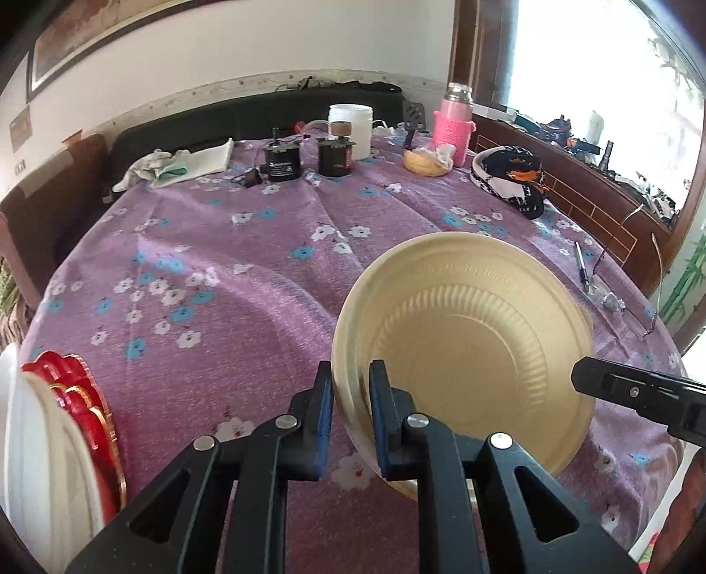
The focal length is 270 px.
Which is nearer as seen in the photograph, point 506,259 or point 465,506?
point 465,506

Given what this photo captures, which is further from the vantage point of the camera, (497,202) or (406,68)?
(406,68)

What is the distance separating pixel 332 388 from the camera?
10.4 centimetres

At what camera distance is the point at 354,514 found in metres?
0.113

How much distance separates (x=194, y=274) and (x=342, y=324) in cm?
19.6

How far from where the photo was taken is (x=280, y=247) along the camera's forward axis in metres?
0.271

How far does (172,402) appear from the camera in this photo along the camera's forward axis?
0.149 m

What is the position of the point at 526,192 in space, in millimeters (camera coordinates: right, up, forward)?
(290, 175, 360)

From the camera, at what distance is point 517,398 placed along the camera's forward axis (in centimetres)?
13.7

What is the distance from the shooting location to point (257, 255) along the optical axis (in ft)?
0.854

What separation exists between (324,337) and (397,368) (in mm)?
57

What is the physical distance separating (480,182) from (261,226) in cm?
38.0

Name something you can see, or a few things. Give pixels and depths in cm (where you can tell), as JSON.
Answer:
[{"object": "pink bottle", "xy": [455, 118], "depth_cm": 43.6}, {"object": "cream disposable bowl", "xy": [467, 348], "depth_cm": 15.9}, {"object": "red gold-rimmed plate", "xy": [83, 397]}, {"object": "white tub", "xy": [362, 142]}, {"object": "counter", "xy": [220, 274], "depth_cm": 22.8}]

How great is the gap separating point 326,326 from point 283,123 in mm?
1432

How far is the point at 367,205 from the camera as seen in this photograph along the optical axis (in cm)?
34.1

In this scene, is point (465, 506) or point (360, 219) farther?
point (360, 219)

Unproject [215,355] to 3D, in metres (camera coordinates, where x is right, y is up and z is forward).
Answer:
(-0.101, -0.043, 0.181)

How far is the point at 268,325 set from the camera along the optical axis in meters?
0.202
